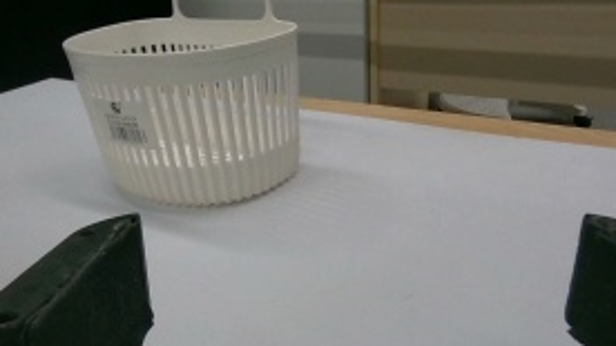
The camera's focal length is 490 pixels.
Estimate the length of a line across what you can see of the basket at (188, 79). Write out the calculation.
True size ≈ 13.8 cm
Edge pixels: (90, 116), (296, 42)
Apparent size = √((296 - 90)² + (116 - 42)²) = 219 px
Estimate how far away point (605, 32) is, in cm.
119.1
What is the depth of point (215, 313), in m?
0.23
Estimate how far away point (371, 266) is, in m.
0.25
